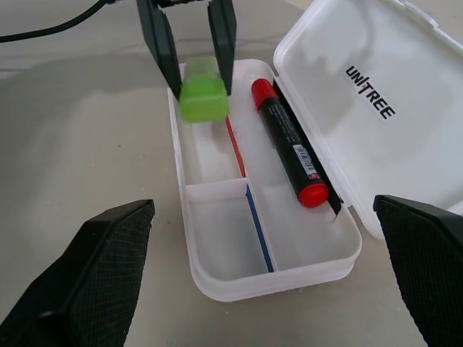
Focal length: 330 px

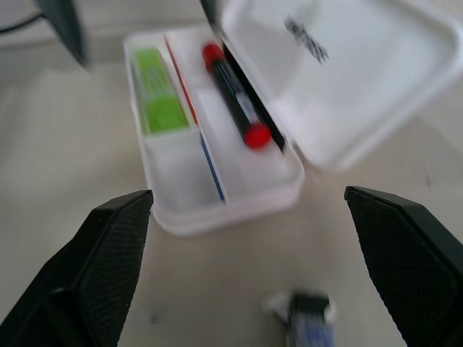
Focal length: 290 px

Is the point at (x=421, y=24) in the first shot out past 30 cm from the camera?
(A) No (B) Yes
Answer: (A)
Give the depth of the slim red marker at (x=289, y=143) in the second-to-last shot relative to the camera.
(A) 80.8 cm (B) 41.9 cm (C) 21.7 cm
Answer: (C)
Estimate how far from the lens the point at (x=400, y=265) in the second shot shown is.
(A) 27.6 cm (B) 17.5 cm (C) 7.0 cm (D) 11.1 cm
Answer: (C)
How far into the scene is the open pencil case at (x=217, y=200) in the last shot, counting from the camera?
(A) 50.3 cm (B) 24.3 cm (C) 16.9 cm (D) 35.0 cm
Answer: (C)
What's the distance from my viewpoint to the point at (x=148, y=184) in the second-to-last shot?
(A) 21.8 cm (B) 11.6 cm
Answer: (A)
